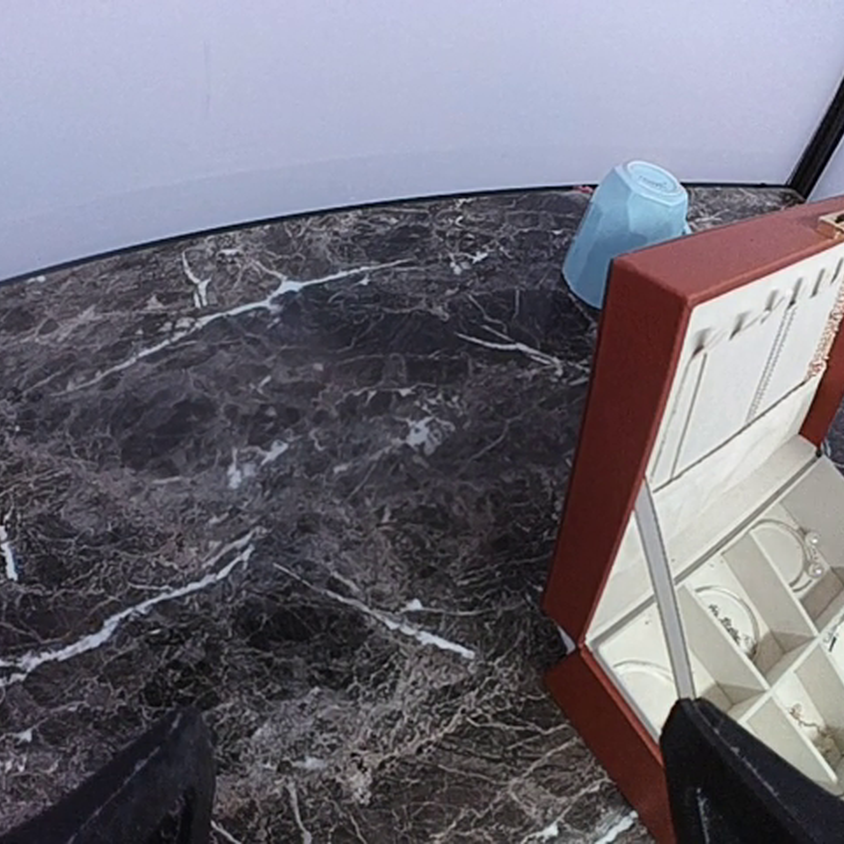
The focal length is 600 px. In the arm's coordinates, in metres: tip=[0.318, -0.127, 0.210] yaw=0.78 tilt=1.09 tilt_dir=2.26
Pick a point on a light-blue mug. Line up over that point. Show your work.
Light-blue mug: pixel (625, 218)
Spot straight below the gripper: (370, 796)
Offset right in the image ≈ 0.166 m
Offset up in the image ≈ 0.361 m
Image right, in the arm's axes = (cos(yaw), sin(yaw)) = (cos(0.78), sin(0.78)) = (0.711, 0.703)
Image up, in the arm's axes = (-sin(yaw), cos(yaw)) = (-0.703, 0.711)
Move = offset right × image right + offset up × image up = 0.166 × (0.711, 0.703) + 0.361 × (-0.703, 0.711) = (-0.136, 0.373) m
Goal = tip + move = (0.318, -0.127) + (-0.136, 0.373) = (0.182, 0.246) m
Distance to move = √((-0.136)² + 0.373²) = 0.397 m
Lined up to begin with (within 0.02 m)? 0.397 ≥ 0.02, so no
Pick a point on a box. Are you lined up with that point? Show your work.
Box: pixel (653, 407)
Spot straight below the gripper: (370, 796)
Offset right in the image ≈ 0.067 m
Offset up in the image ≈ 0.092 m
Image right, in the arm's axes = (cos(yaw), sin(yaw)) = (cos(0.78), sin(0.78)) = (0.711, 0.703)
Image up, in the arm's axes = (-sin(yaw), cos(yaw)) = (-0.703, 0.711)
Move = offset right × image right + offset up × image up = 0.067 × (0.711, 0.703) + 0.092 × (-0.703, 0.711) = (-0.017, 0.113) m
Goal = tip + move = (0.318, -0.127) + (-0.017, 0.113) = (0.301, -0.014) m
Distance to move = √((-0.017)² + 0.113²) = 0.114 m
Lined up (within 0.02 m)? 0.114 ≥ 0.02, so no
